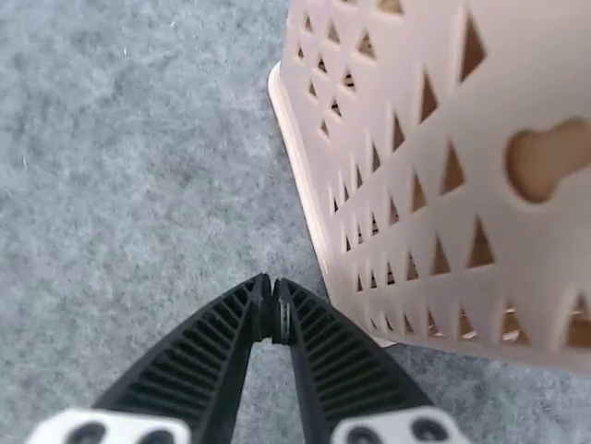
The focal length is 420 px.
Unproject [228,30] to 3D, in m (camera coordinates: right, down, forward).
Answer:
(-0.039, -0.099, 0.214)

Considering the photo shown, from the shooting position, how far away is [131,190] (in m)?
0.185

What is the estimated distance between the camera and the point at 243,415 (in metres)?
0.169

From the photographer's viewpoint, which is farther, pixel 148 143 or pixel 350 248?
pixel 148 143

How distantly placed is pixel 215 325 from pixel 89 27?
0.172 meters

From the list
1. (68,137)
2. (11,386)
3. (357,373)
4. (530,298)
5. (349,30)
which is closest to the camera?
(530,298)

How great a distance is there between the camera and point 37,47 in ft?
0.640

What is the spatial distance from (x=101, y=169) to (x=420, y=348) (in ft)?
0.536

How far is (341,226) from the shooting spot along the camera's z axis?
0.165 meters

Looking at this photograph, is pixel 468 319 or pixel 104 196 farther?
pixel 104 196

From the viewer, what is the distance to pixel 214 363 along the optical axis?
9.6 centimetres

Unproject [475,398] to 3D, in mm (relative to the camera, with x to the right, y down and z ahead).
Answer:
(76, 78, 186)

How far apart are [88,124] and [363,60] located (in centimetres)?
13.8

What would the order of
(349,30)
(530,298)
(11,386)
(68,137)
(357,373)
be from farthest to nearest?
(68,137) > (11,386) > (349,30) > (357,373) > (530,298)

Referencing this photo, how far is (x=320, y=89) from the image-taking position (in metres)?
0.150

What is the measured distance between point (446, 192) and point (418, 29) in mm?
34

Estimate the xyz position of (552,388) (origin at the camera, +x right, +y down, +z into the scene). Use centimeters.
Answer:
(11.5, 7.7, 19.3)

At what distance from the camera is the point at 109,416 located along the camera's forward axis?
0.074 m

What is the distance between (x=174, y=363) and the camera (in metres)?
0.093

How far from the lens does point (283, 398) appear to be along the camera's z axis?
173 millimetres

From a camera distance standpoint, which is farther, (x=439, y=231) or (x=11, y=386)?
(x=11, y=386)

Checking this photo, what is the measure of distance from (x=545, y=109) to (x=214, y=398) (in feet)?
0.258

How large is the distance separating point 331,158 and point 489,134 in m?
0.090
